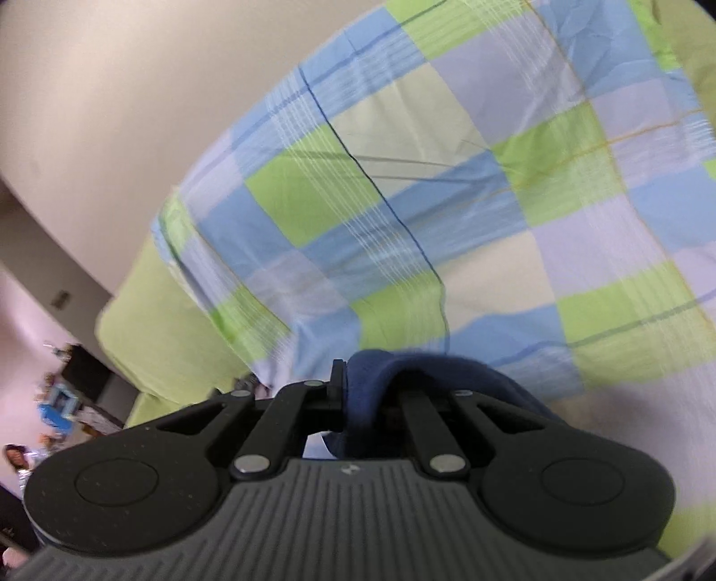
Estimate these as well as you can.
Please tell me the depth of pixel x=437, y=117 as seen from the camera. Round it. 36 cm
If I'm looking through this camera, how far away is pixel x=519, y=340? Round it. 30 cm
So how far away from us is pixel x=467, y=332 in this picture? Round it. 36 cm
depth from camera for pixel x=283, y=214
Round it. 50 cm
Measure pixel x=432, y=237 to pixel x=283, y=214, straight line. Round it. 23 cm
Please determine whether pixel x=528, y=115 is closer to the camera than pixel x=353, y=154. yep
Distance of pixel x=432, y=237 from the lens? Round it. 46 cm
